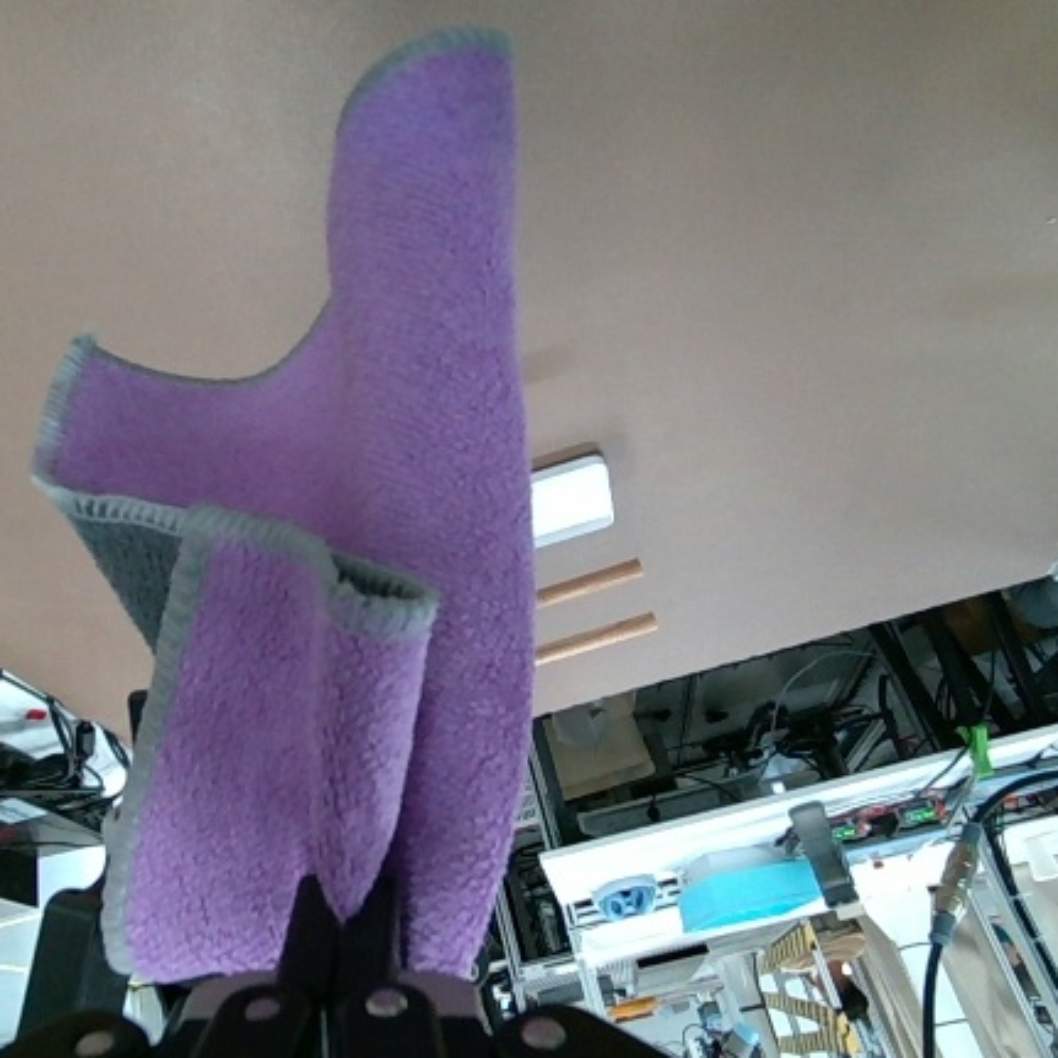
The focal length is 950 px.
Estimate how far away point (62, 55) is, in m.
0.408
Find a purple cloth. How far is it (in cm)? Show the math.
Position in the image: (384, 443)
Edge pixels: (71, 516), (530, 497)
Apparent span = √((530 − 71)² + (516 − 497)²) = 459 px
Physical span ≈ 7.6 cm
Depth = focal length × physical span / apparent span = 950 × 7.6 / 459 = 15.7 cm
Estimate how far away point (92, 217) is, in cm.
47.9
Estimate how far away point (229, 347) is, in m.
0.572
